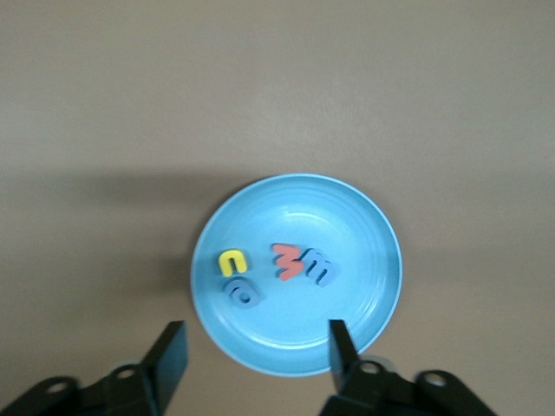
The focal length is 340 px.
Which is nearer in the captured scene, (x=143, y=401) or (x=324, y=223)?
(x=143, y=401)

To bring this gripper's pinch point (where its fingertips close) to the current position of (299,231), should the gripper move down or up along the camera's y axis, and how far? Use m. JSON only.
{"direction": "up", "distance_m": 0.038}

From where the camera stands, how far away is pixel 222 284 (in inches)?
12.79

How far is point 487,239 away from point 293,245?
0.205 m

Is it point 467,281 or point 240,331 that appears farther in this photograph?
point 467,281

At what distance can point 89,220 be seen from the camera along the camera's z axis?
312 millimetres

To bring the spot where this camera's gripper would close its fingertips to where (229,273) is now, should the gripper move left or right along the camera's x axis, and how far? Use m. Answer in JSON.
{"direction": "left", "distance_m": 0.037}

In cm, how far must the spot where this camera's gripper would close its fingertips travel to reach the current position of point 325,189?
18.0

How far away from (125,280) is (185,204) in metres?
0.095

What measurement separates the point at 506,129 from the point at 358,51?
169 mm

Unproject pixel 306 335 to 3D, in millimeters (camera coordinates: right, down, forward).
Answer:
(27, 129, 342)

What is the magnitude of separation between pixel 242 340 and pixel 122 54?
0.286 meters

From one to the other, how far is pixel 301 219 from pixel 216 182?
88 millimetres

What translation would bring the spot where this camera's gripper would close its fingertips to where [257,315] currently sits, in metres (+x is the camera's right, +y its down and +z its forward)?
(-0.012, 0.046, 0.170)

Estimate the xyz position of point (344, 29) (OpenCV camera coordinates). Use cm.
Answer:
(6.0, -16.5, 30.5)

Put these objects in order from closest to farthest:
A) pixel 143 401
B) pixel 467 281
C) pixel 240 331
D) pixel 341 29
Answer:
1. pixel 143 401
2. pixel 341 29
3. pixel 240 331
4. pixel 467 281

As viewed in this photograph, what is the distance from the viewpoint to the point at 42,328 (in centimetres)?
32.3

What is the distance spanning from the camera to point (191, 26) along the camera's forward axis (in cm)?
29.4

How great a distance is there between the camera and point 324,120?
0.317m

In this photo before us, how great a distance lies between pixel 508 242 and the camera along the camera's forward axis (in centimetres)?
35.0

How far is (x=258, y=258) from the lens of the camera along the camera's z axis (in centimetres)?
32.7

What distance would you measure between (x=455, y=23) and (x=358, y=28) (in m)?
0.093

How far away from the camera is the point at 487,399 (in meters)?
0.378

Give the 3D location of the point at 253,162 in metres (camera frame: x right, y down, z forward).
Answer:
(-0.025, -0.044, 0.317)

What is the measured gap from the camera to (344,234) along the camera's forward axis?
33.1 cm

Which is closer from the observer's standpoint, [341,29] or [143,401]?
[143,401]

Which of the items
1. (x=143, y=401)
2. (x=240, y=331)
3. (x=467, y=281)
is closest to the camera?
(x=143, y=401)
